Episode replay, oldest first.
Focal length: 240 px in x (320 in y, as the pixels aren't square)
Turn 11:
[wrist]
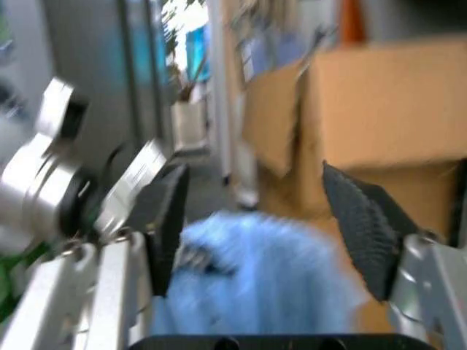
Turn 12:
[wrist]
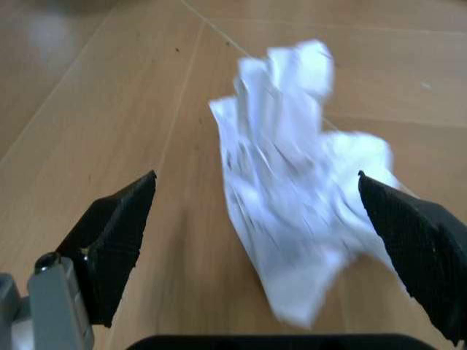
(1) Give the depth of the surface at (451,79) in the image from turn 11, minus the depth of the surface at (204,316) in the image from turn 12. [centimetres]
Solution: 32.2
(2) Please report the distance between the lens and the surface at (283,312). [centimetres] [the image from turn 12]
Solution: 13.5
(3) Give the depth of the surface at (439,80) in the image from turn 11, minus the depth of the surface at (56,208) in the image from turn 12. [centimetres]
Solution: 28.3
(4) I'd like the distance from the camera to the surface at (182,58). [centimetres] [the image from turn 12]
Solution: 27.5
